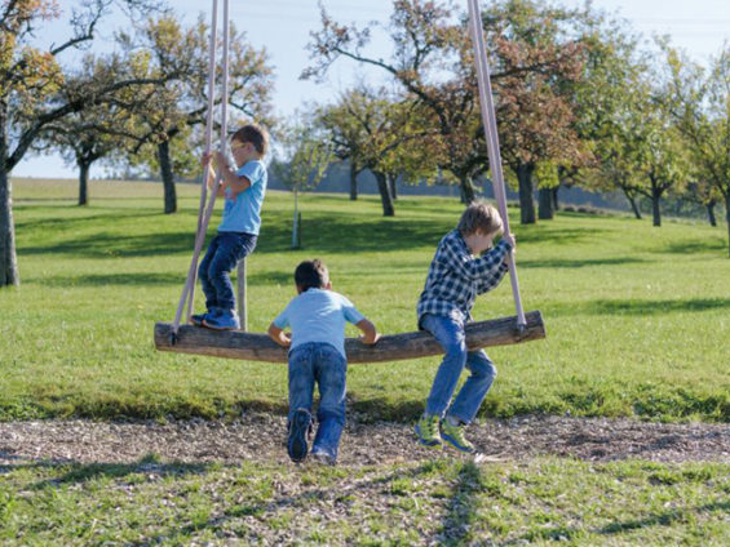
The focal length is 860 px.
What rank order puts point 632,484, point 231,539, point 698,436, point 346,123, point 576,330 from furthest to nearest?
point 346,123 > point 576,330 > point 698,436 > point 632,484 > point 231,539

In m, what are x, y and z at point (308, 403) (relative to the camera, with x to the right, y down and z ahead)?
(-0.45, 1.02, 6.79)

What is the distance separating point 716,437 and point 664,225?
52.1m

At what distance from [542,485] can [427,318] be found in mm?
1642

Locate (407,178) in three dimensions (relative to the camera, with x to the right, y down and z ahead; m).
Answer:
(2.24, -4.99, 45.19)

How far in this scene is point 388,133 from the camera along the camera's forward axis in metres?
33.1

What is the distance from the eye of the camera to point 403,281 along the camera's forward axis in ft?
76.8

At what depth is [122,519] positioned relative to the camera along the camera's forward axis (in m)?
5.75

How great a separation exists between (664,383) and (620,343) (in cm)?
281

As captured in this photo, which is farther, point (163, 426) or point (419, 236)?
point (419, 236)

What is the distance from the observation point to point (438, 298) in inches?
277

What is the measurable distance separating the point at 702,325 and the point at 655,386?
5.29 meters

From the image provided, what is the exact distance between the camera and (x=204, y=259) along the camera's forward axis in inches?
315

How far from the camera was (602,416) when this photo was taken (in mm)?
9312

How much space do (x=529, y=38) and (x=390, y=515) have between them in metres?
46.0

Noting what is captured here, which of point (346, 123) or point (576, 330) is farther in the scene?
point (346, 123)

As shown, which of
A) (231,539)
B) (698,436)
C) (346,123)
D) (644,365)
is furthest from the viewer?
(346,123)

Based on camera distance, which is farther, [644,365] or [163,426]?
[644,365]

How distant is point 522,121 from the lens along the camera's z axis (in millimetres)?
31460

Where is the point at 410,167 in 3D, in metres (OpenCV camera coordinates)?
(1.95, -4.60, 37.17)

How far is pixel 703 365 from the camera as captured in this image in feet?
36.8

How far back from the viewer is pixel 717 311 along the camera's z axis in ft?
55.5

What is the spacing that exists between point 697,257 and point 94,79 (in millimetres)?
25812
